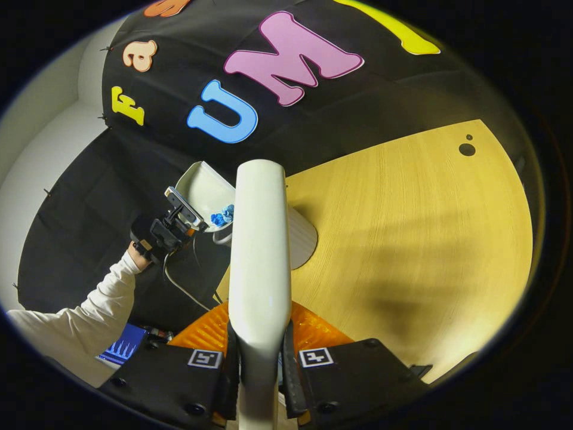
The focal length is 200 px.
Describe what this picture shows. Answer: A fisheye view shows a gripper with a white handle-like object in front of a yellowish table, while a person's arm at the left holds another device near a white scoop-like container with blue bits in it, and colourful letters hang on a black backdrop.
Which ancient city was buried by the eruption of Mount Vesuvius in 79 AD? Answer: Pompeii
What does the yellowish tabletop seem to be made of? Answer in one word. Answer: Wood
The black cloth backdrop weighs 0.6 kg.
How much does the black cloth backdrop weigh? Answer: 0.6 kg
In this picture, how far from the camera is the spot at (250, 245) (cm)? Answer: 11.0 cm
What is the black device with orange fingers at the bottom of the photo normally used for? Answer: Gripping and holding objects
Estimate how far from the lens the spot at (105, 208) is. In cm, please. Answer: 119.9 cm
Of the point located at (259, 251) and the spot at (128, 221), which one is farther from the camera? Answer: the spot at (128, 221)
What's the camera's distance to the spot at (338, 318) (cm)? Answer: 56.1 cm
